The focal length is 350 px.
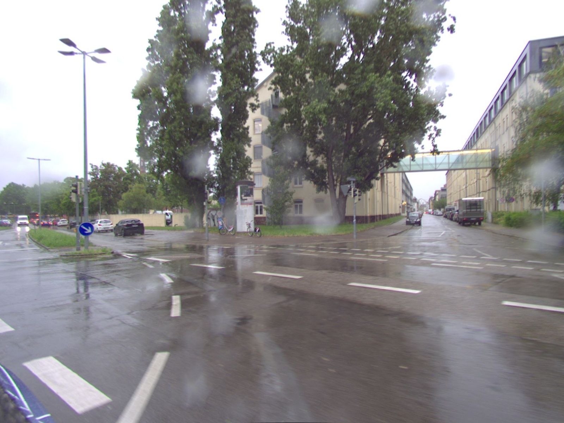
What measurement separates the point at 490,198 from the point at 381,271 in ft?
197

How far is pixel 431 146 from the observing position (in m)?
30.1

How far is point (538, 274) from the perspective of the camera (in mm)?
8488

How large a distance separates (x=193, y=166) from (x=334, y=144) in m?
14.1

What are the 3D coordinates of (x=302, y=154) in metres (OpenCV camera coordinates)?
(2.23, -5.82, 36.64)

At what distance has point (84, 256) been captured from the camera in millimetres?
14839

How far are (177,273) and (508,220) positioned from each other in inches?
1287

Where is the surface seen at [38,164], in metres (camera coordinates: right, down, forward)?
(-29.49, -5.55, 43.66)

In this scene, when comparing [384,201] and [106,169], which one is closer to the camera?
[384,201]

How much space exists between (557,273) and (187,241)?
2184cm

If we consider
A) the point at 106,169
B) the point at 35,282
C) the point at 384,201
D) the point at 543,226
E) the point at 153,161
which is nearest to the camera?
the point at 35,282

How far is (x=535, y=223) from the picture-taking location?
26.3 m

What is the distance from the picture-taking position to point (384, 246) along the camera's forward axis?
17.4 m

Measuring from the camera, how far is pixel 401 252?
45.8ft

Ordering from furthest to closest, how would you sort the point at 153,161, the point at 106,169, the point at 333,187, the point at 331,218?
the point at 106,169
the point at 331,218
the point at 333,187
the point at 153,161

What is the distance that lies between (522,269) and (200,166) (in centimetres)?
2656

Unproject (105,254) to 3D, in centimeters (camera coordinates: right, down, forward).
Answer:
(-755, 179, 1538)

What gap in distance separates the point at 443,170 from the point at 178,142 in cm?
4356

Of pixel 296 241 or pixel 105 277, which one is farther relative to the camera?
pixel 296 241

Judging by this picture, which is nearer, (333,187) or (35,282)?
(35,282)

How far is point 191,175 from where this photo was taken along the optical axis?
30513 mm

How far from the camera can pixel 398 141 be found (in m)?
29.4

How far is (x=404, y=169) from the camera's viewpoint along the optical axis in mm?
58267
